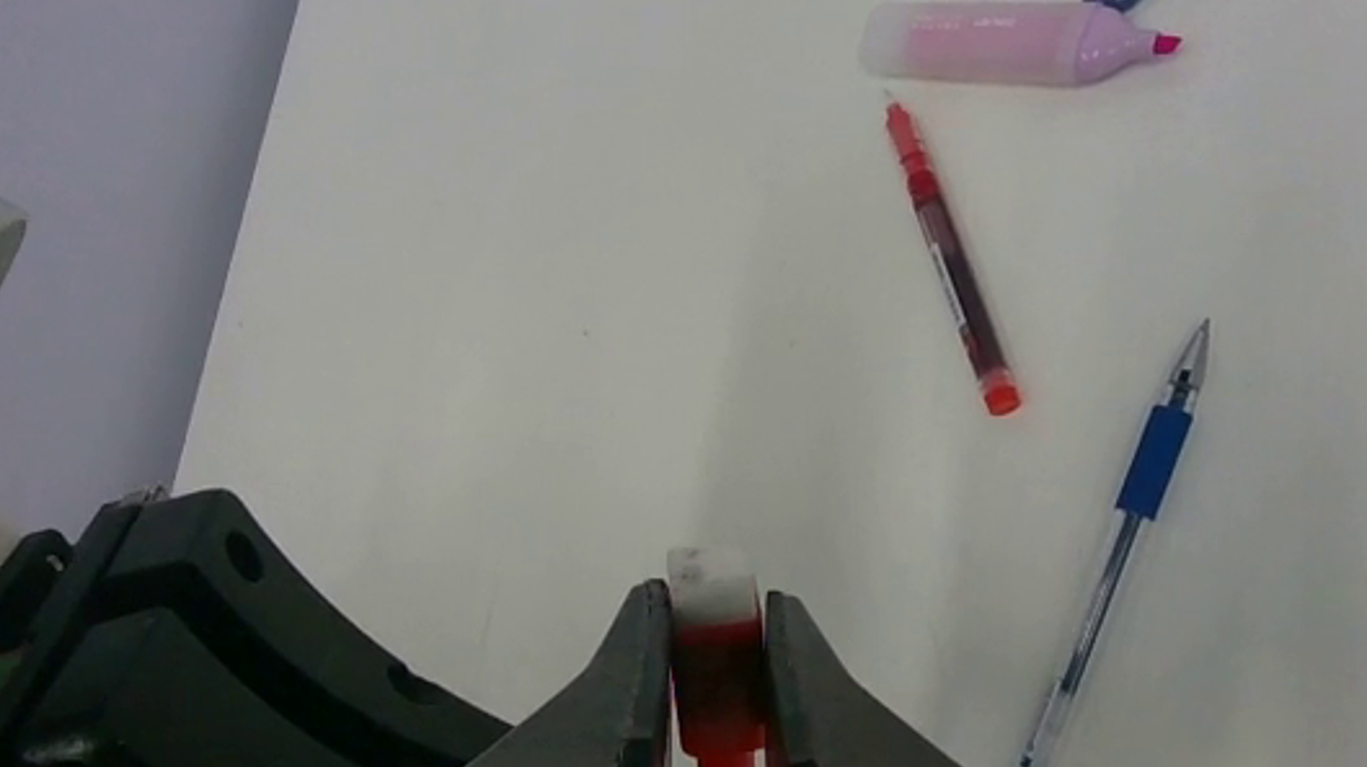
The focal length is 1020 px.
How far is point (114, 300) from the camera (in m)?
0.574
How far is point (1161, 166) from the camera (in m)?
0.282
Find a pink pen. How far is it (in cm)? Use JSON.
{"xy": [967, 42], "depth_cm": 31.6}
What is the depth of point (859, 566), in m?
0.310
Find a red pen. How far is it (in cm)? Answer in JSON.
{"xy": [978, 337], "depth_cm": 29.6}
